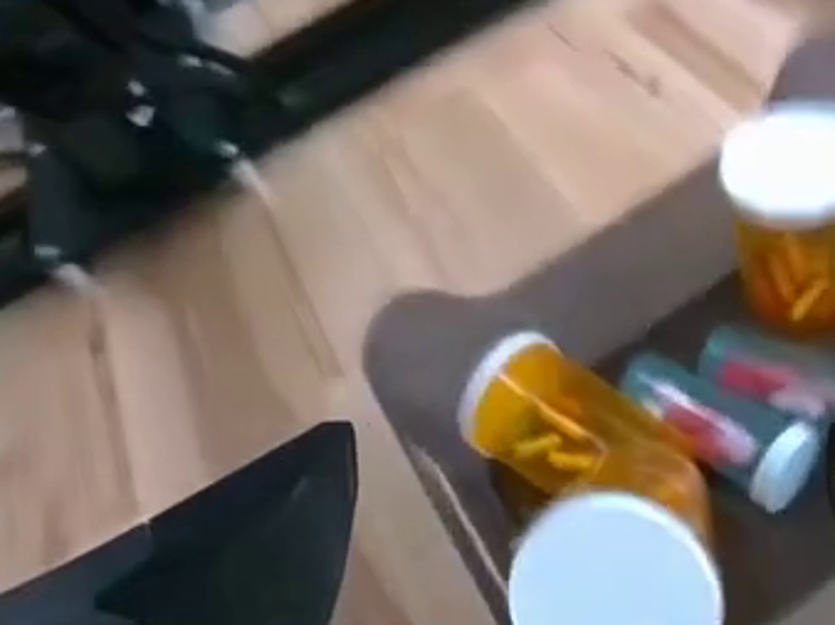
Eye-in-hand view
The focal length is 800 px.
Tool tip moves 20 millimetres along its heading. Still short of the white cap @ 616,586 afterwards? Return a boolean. true
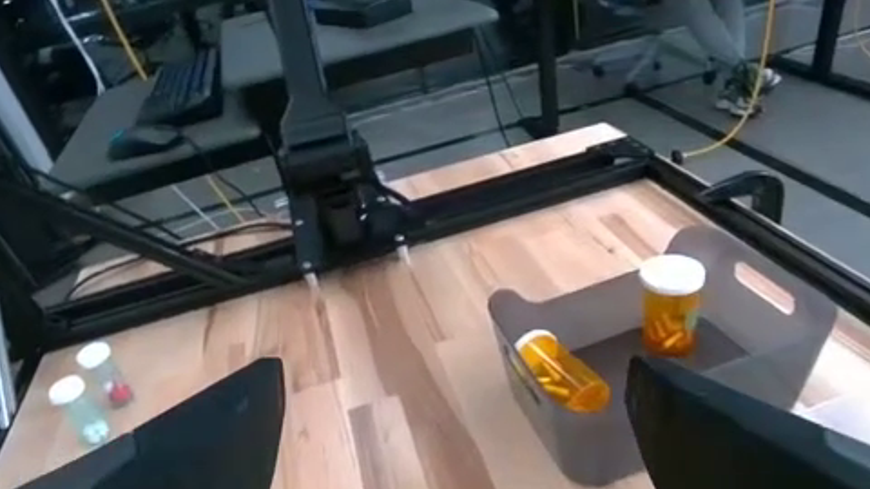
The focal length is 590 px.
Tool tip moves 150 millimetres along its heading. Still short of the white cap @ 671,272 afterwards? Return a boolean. true
